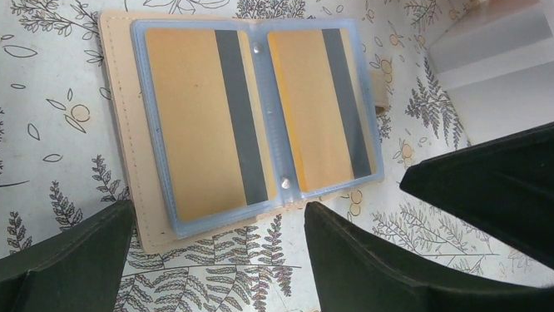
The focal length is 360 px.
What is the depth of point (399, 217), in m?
0.237
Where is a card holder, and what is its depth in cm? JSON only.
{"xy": [258, 97], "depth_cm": 17.7}
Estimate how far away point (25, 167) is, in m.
0.135
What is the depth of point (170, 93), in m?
0.157
